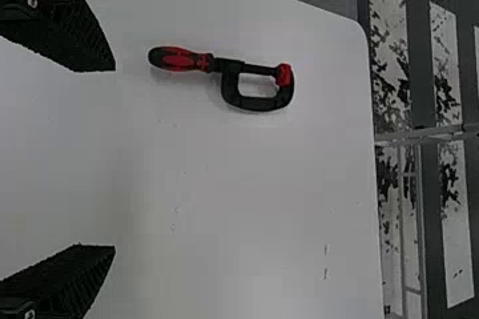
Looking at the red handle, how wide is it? Approx. 2.3 centimeters.
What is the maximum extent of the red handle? Approx. 7.5 centimeters.
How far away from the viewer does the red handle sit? Approx. 30.9 centimeters.
